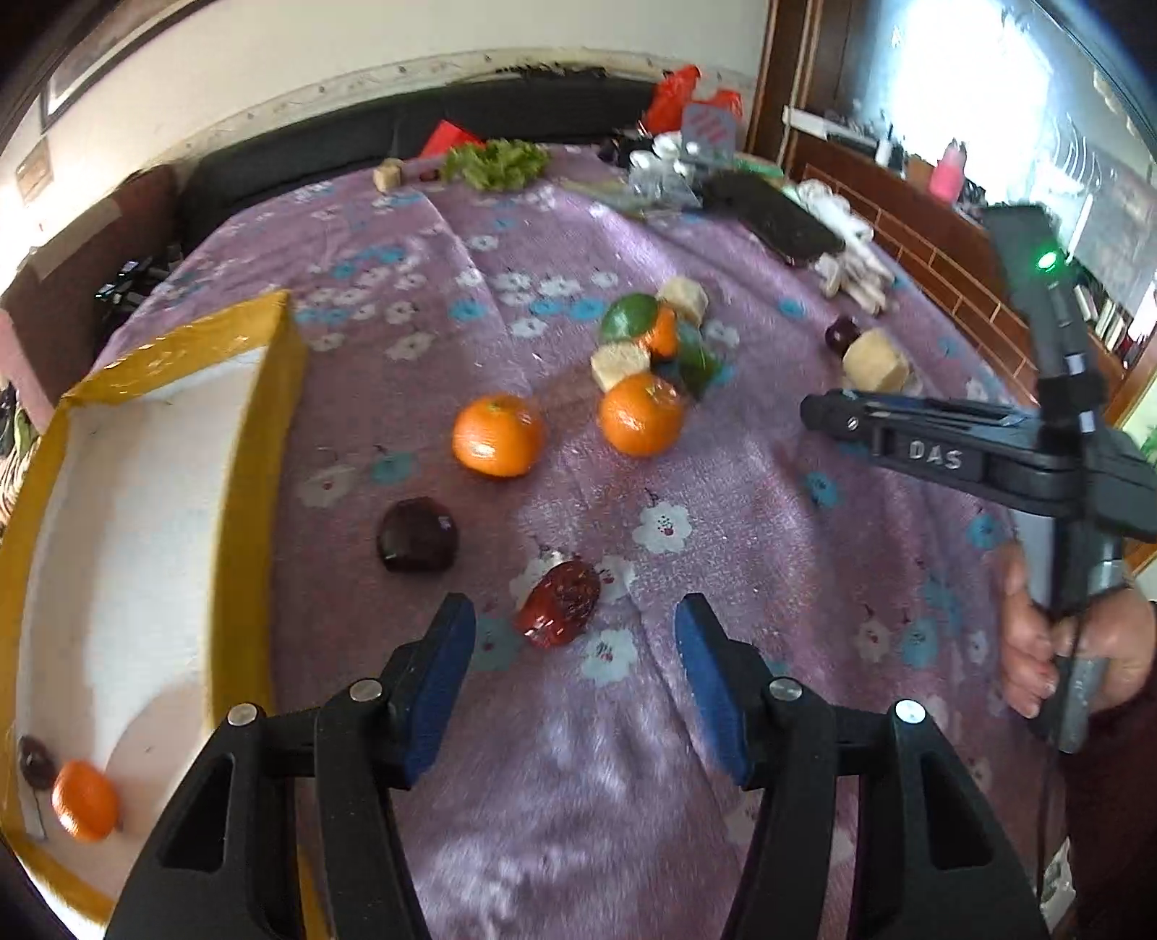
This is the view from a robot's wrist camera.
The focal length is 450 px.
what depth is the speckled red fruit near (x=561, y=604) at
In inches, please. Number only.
5.4
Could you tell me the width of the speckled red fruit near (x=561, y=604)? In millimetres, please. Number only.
21
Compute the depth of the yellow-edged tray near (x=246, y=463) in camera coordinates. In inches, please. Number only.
5.4
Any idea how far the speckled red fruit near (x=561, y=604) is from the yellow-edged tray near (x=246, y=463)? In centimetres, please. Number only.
13.0
